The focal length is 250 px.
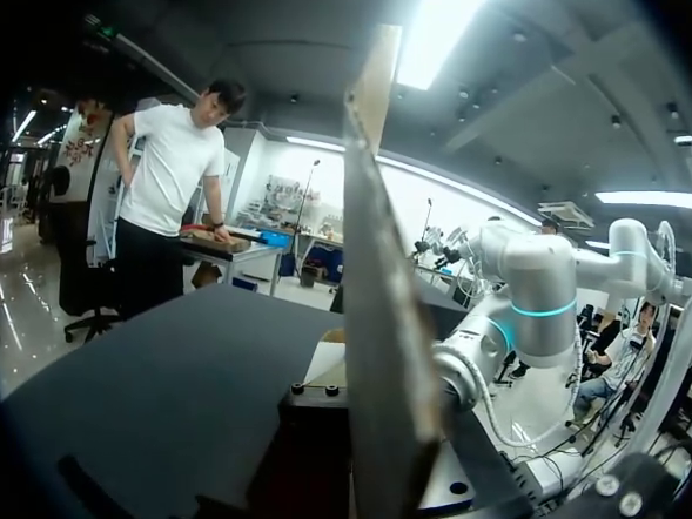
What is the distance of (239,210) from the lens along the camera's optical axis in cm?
429.5

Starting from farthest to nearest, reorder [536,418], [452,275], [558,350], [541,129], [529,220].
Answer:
[529,220] → [452,275] → [541,129] → [536,418] → [558,350]

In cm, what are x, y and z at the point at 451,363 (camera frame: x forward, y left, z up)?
(25.7, -12.5, -12.3)

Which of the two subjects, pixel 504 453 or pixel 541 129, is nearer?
pixel 504 453

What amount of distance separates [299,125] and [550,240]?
4.800 metres

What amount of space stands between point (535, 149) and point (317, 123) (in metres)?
3.898

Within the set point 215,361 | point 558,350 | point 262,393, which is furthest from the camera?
point 215,361

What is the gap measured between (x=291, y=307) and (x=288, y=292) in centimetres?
267.5

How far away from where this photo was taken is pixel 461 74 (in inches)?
83.06

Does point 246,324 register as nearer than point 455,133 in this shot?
Yes

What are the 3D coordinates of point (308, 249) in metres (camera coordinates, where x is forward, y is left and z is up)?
(4.247, 0.648, 0.175)

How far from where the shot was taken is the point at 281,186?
461.5 centimetres

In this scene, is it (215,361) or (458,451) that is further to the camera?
(215,361)

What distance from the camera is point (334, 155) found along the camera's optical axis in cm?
460.6

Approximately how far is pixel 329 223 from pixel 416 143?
2356 millimetres

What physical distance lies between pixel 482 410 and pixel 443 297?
3.281 feet

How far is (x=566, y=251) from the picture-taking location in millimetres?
222

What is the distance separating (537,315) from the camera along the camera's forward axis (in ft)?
0.811

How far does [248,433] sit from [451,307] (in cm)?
123.2

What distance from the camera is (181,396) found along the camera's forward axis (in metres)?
0.246

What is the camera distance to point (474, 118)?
2.583m

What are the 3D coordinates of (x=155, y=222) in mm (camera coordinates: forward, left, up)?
(784, 778, 165)

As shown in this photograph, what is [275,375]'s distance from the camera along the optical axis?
1.223ft
